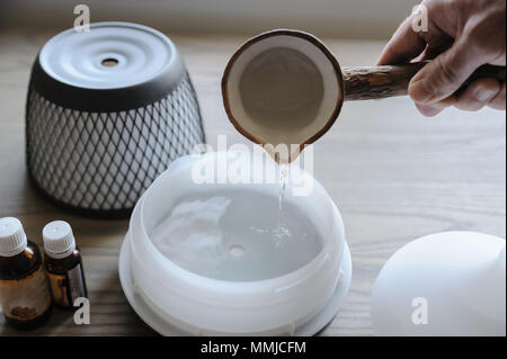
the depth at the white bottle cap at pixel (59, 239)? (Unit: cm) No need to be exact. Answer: 57 centimeters
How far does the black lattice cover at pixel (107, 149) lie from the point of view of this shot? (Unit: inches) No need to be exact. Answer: 26 inches
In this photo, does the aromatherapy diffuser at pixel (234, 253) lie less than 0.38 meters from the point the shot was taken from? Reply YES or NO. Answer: NO
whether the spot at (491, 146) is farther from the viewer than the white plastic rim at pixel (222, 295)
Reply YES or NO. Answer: YES
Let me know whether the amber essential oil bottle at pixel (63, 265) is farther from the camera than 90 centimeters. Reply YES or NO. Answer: NO
